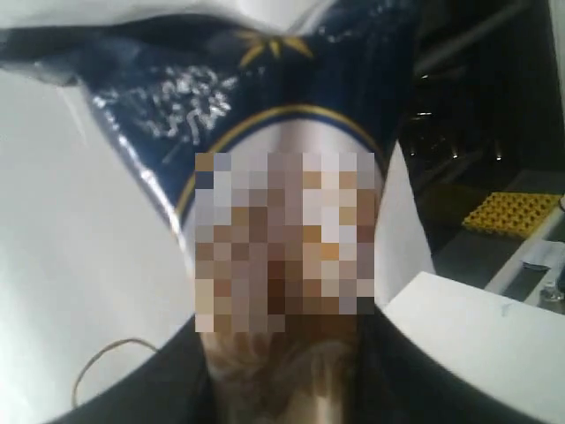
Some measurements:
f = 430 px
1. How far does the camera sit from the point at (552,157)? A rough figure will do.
Looks like 320 centimetres.
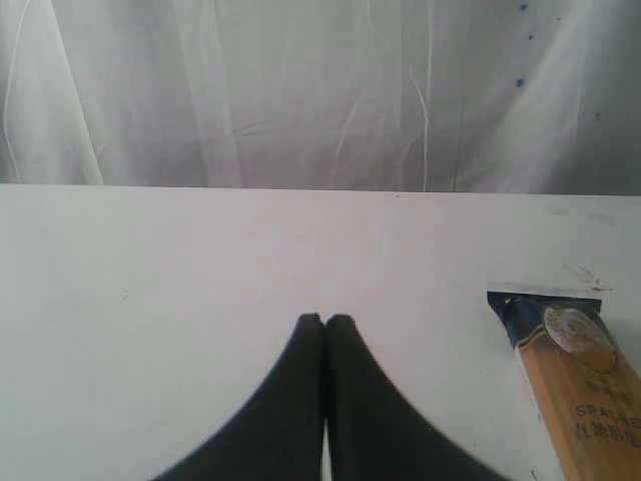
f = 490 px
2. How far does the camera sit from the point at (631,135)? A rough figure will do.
Looks like 73 centimetres.
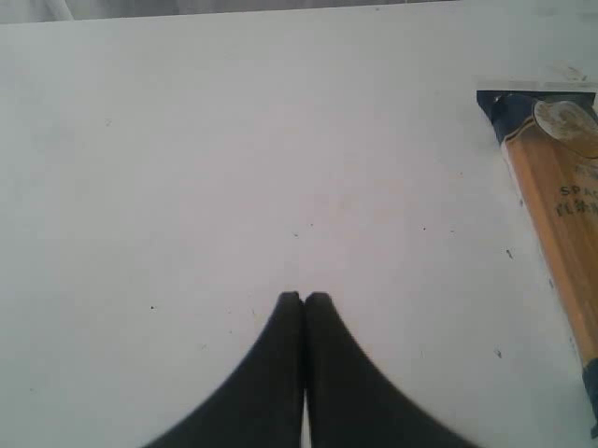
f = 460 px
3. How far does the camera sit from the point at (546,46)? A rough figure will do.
Looks like 51 centimetres.
